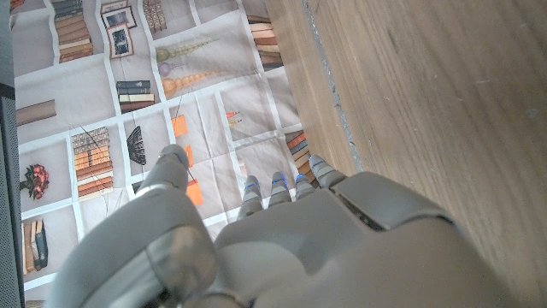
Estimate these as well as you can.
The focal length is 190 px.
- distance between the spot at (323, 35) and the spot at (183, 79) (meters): 0.451
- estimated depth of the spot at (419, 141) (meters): 0.168
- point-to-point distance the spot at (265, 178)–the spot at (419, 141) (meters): 0.381
